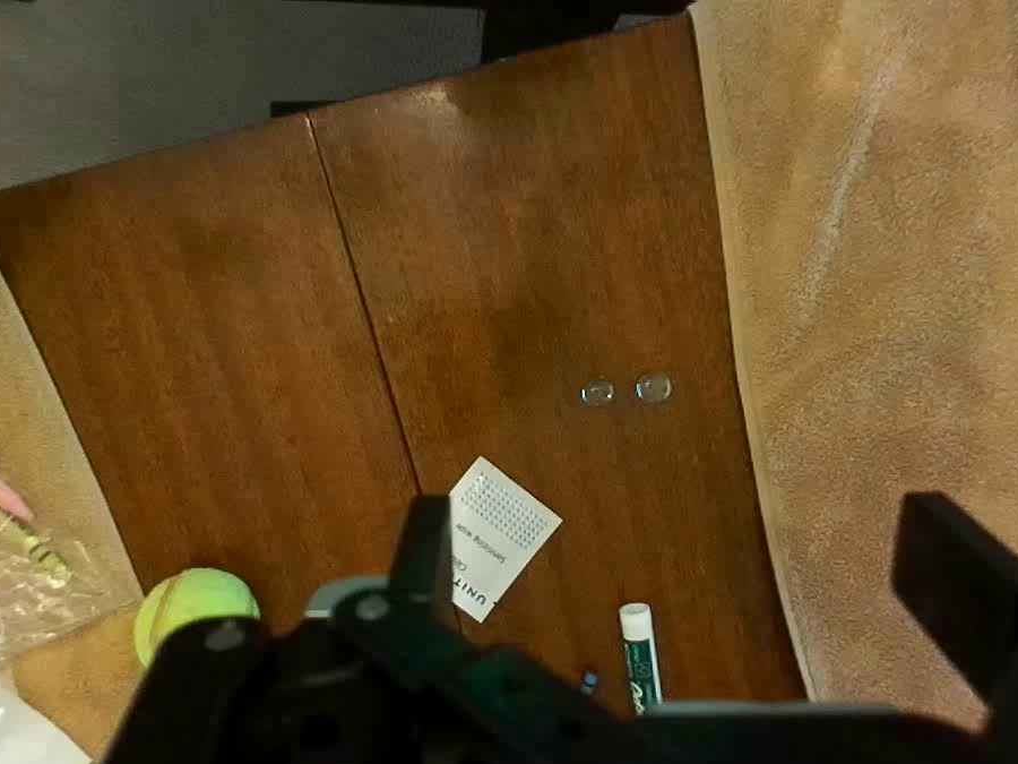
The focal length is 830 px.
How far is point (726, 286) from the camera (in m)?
0.49
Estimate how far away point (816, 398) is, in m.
0.50
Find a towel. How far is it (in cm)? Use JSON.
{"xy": [976, 151], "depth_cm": 48.6}
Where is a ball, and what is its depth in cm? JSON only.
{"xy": [197, 595], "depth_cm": 44.5}
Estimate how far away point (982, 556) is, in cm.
13.1
